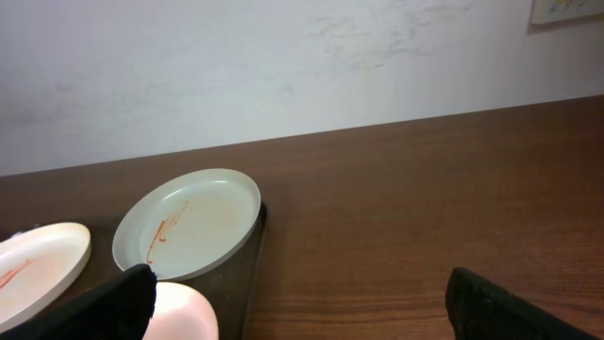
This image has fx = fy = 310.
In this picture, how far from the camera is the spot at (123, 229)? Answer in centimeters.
40 centimeters
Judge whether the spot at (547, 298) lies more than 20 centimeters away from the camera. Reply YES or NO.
YES
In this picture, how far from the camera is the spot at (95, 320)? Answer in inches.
3 inches
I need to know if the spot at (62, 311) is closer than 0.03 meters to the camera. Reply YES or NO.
NO
